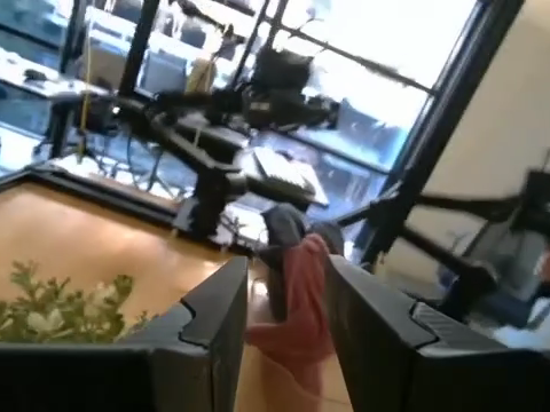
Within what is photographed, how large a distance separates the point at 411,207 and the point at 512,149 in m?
3.119

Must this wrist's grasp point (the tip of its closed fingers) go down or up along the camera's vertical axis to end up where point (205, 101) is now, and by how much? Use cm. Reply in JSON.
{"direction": "up", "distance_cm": 23.1}

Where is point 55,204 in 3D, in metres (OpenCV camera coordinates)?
(-0.417, -0.003, 0.678)

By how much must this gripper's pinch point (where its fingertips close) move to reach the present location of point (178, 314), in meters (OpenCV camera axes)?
(-0.022, 0.000, -0.042)

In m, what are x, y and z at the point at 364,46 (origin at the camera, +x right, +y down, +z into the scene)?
(0.835, -1.497, 3.532)

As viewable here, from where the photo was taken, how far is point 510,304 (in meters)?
2.428

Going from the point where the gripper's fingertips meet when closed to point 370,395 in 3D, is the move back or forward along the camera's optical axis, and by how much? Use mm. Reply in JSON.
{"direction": "back", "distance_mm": 33}

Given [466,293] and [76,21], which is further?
[76,21]

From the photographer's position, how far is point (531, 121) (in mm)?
3194

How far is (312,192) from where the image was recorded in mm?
1292

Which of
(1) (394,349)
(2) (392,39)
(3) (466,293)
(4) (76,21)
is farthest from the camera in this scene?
(2) (392,39)

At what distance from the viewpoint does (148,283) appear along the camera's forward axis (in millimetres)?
566

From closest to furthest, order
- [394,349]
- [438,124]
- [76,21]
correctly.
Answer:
1. [394,349]
2. [438,124]
3. [76,21]

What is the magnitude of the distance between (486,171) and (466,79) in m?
3.075

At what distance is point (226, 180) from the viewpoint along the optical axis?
72.6cm

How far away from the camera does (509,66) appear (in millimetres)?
3077

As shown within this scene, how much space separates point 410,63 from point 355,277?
13.050ft

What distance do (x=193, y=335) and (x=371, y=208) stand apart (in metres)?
0.752

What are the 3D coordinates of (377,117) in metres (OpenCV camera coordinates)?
(1.030, -0.899, 3.828)

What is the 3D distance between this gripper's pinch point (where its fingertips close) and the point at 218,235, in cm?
67.9

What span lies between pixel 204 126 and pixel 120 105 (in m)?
0.278

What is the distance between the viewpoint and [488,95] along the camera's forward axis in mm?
3159

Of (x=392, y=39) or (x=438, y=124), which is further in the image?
(x=392, y=39)

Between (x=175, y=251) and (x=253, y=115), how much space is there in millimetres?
293

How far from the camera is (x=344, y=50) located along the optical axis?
139.73 inches

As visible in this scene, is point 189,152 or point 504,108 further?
point 504,108

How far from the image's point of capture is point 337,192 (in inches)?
157.05
